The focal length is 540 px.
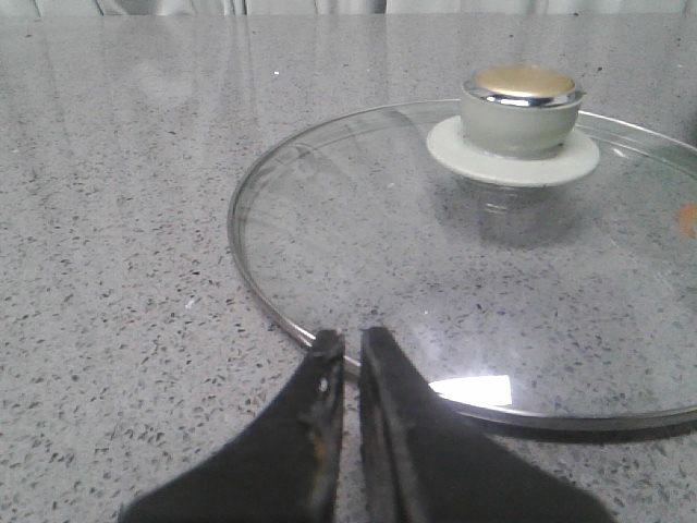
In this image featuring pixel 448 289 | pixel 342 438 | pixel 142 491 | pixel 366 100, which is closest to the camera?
pixel 342 438

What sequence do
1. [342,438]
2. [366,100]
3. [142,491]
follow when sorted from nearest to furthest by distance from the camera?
[342,438] < [142,491] < [366,100]

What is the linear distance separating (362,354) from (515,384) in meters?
0.088

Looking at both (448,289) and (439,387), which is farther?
(448,289)

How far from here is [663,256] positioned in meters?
0.222

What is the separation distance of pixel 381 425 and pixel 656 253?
19.4 centimetres

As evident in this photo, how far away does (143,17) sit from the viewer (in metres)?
0.586

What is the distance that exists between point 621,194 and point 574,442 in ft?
0.510

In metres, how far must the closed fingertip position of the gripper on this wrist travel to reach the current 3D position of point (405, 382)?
0.033

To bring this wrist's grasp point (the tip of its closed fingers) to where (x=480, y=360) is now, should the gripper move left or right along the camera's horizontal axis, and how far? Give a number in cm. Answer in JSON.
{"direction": "right", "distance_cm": 4.3}

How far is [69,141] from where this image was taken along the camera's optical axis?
1.056 feet

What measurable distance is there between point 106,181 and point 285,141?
0.100 m

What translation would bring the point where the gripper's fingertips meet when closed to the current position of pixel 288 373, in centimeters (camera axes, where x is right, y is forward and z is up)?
(-1.9, 5.5, -1.0)

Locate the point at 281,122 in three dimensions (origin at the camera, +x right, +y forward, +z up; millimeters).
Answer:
(-43, 345, 75)

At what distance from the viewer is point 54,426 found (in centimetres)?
15.6

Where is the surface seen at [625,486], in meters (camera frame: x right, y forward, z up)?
(0.071, 0.140, -0.064)

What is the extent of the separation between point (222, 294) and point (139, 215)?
76 millimetres

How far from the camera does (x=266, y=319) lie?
0.192 meters

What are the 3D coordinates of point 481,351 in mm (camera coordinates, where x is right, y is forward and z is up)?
(44, 179, -37)

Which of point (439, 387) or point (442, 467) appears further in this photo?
point (439, 387)

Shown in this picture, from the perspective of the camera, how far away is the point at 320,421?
0.075m

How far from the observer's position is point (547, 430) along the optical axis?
155 millimetres

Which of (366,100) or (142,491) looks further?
(366,100)

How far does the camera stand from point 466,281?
0.209m

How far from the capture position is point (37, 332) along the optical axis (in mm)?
187

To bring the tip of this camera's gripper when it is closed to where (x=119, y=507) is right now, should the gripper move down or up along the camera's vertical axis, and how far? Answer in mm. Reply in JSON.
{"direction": "down", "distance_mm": 34}

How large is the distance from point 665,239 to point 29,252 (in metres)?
0.270
